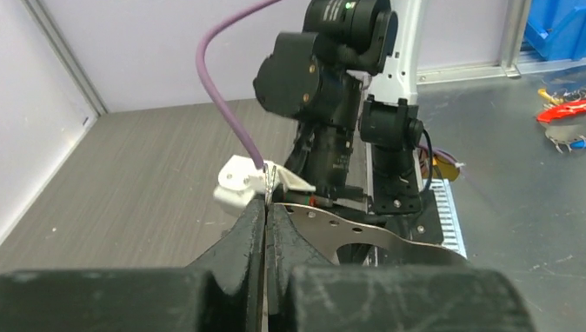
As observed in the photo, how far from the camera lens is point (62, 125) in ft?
2.972

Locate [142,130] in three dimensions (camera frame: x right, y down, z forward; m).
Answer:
(-0.373, -0.087, 0.904)

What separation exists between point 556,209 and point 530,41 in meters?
0.446

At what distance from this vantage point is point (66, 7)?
830 mm

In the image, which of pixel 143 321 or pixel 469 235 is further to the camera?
pixel 469 235

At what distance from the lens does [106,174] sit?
0.802 meters

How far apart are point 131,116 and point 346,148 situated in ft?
2.564

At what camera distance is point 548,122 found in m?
0.663

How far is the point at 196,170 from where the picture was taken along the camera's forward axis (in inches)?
29.76

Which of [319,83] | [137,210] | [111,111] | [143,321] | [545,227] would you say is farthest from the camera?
[111,111]

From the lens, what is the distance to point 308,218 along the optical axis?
296 millimetres

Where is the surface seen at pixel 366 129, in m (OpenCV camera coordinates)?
(0.107, -0.054, 0.560)

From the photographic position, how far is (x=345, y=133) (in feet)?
1.157

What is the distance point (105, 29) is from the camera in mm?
860

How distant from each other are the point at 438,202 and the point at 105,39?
0.821 metres

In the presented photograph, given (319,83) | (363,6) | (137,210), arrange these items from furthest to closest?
(137,210)
(363,6)
(319,83)

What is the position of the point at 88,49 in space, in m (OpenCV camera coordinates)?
(-0.512, -0.292, 0.901)

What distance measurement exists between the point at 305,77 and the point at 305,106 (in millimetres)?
21

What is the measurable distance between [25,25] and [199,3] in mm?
410

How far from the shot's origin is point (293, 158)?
1.199ft

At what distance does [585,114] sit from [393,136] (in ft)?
1.235

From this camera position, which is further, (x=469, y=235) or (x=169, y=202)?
(x=169, y=202)

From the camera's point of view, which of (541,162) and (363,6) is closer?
(363,6)
